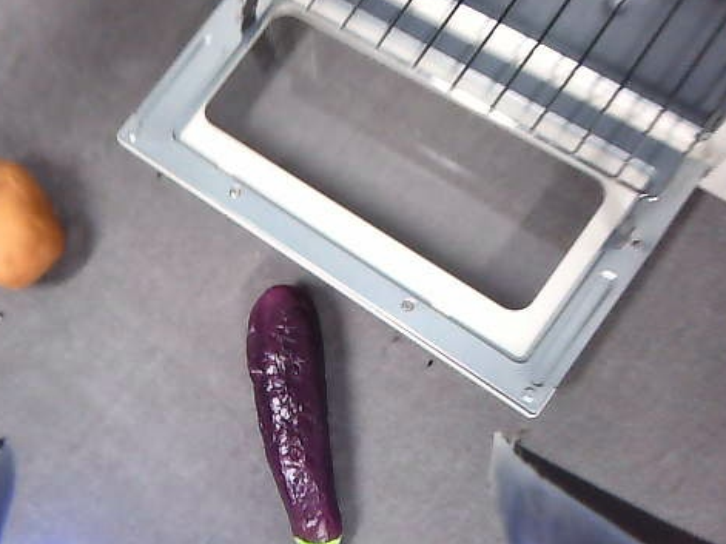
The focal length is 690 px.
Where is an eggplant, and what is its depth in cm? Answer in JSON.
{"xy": [285, 359], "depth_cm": 39.9}
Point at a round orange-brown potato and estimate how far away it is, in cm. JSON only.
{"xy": [5, 225], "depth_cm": 42.2}
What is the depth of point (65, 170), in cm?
47.9
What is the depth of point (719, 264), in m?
0.400
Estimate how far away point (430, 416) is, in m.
0.412
